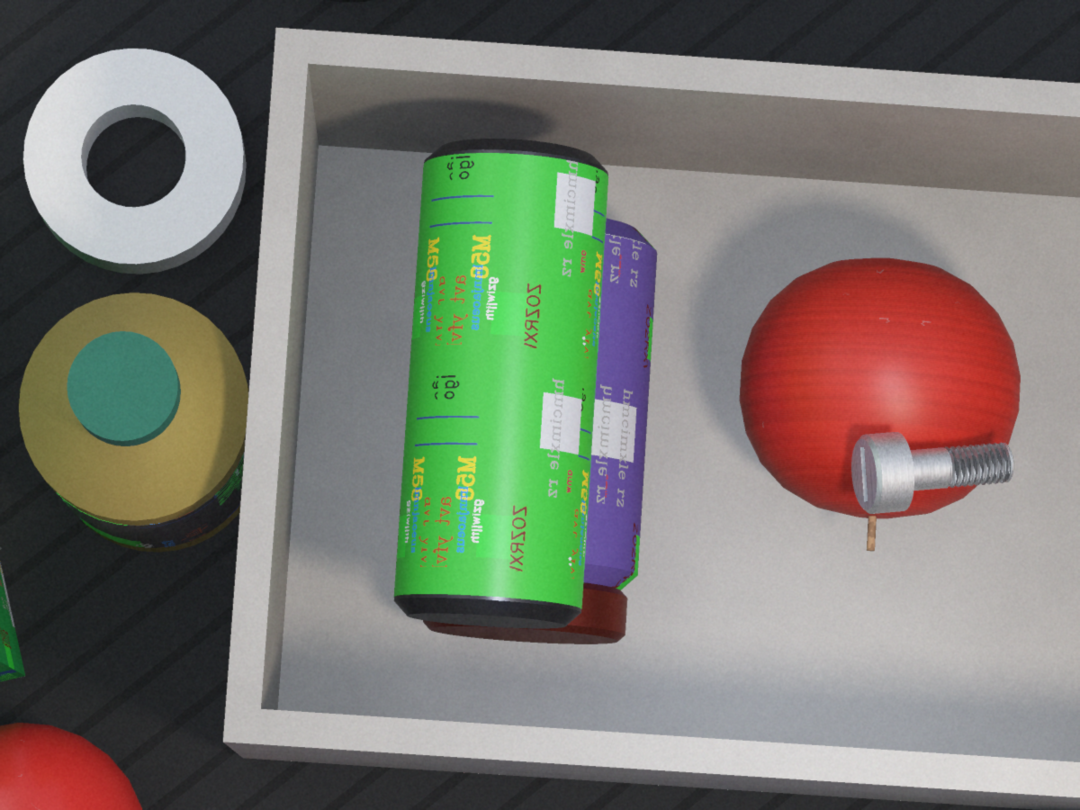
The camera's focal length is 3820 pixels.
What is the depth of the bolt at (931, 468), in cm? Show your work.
Actual size ~ 4.7 cm
Edges: (852, 475), (1013, 462)
Size in pixels = sqrt((1013 - 852)**2 + (475 - 462)**2) = 162 px
Depth = focal length * actual size / size in pixels = 3820 * 4.7 / 162 = 110.8 cm
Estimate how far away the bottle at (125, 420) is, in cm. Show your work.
Actual size ~ 6.4 cm
Edges: (19, 413), (246, 429)
Size in pixels = sqrt((246 - 19)**2 + (429 - 413)**2) = 228 px
Depth = focal length * actual size / size in pixels = 3820 * 6.4 / 228 = 107.2 cm
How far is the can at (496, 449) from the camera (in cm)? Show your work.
Actual size ~ 13.6 cm
Edges: (486, 625), (516, 139)
Size in pixels = sqrt((516 - 486)**2 + (625 - 139)**2) = 487 px
Depth = focal length * actual size / size in pixels = 3820 * 13.6 / 487 = 106.7 cm
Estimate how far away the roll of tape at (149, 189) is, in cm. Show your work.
Actual size ~ 6.9 cm
Edges: (85, 60), (186, 261)
Size in pixels = sqrt((186 - 85)**2 + (261 - 60)**2) = 225 px
Depth = focal length * actual size / size in pixels = 3820 * 6.9 / 225 = 117.1 cm
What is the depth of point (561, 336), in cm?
106.6
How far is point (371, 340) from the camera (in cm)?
117.8
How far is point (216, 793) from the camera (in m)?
1.162
